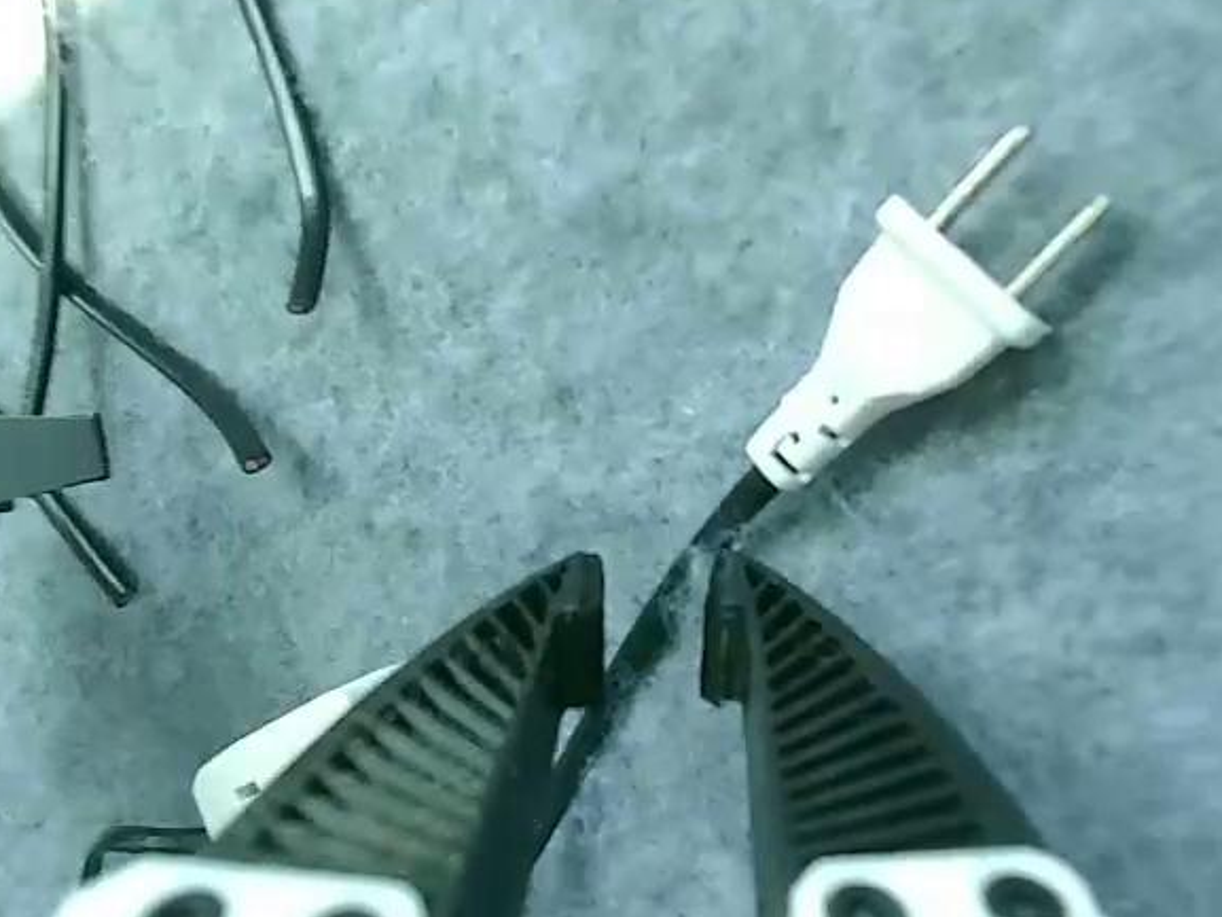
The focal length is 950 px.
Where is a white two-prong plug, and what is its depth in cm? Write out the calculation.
Pixel: (907, 329)
Edges: (875, 242), (961, 383)
Size in the image = √((961 - 875)² + (383 - 242)²) = 165 px
Actual size ≈ 2.0 cm
Distance = focal length · actual size / size in the image = 950 · 2.0 / 165 = 11.5 cm
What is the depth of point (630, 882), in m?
0.16
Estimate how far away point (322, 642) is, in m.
0.18
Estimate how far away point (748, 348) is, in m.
0.14
